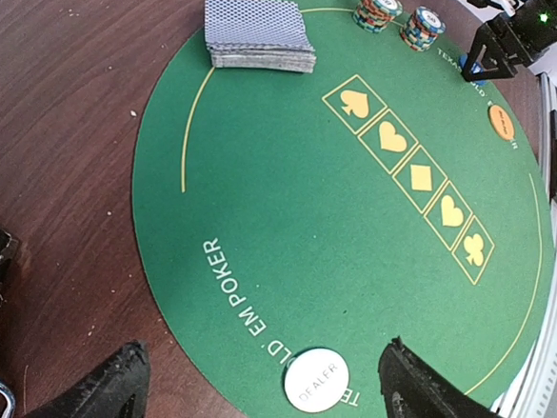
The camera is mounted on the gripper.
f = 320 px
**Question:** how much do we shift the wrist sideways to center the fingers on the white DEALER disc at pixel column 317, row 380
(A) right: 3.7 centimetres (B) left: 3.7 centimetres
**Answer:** A

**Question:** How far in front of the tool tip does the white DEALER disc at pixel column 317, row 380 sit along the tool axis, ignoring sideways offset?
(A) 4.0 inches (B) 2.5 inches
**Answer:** B

